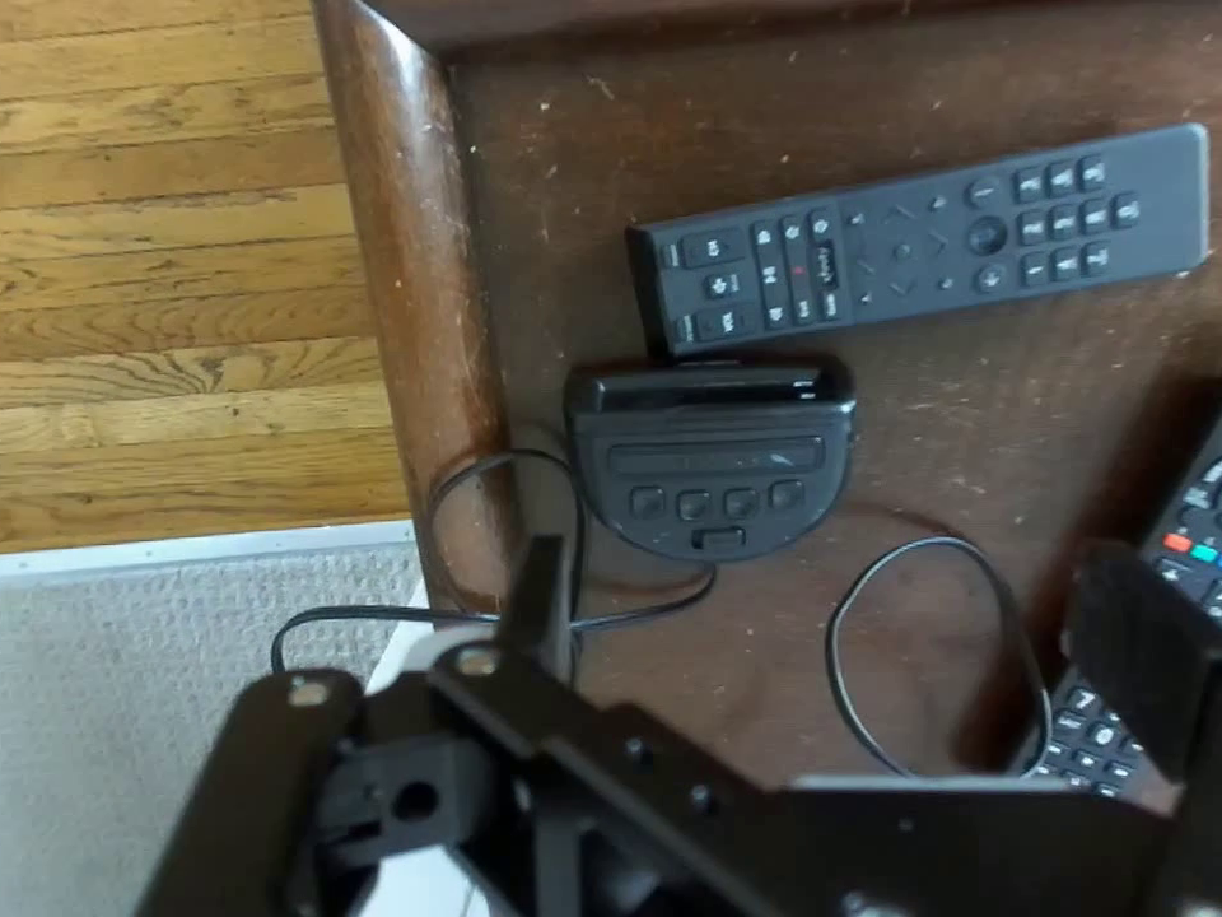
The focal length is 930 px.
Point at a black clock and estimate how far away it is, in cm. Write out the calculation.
Position in the image: (713, 473)
Endpoints: (579, 475), (851, 449)
Span in the image = sqrt((851 - 579)**2 + (475 - 449)**2) = 273 px
Real span ~ 9.0 cm
Depth = focal length * real span / span in the image = 930 * 9.0 / 273 = 30.7 cm
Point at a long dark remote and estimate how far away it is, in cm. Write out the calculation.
Position in the image: (926, 236)
Endpoints: (638, 299), (1206, 194)
Span in the image = sqrt((1206 - 638)**2 + (299 - 194)**2) = 578 px
Real span ~ 18.0 cm
Depth = focal length * real span / span in the image = 930 * 18.0 / 578 = 29.0 cm
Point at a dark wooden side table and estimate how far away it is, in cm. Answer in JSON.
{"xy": [964, 420], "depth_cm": 34.3}
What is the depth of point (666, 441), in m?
0.303
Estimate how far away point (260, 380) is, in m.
1.029
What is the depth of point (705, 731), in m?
0.402
